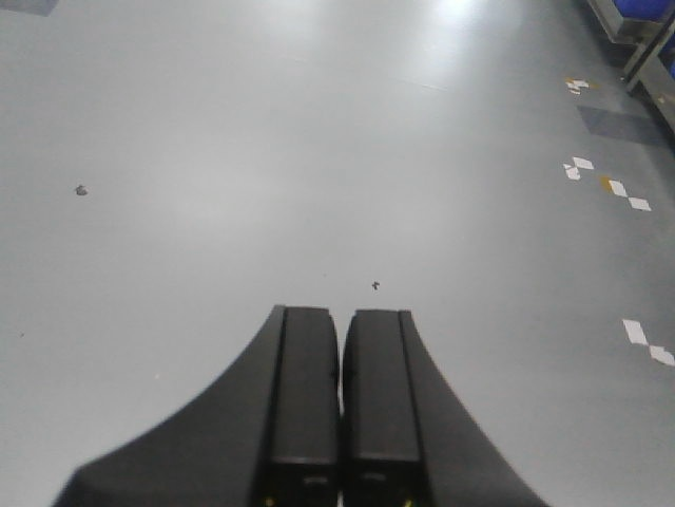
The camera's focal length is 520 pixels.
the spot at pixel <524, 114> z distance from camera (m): 2.05
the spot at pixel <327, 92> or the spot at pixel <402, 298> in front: spot at pixel <402, 298>
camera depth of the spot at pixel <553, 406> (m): 1.20
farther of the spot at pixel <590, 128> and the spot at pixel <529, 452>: spot at pixel <590, 128>
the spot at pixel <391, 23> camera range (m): 2.33
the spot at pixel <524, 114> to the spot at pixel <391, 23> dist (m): 0.73
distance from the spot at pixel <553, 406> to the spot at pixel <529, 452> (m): 0.15
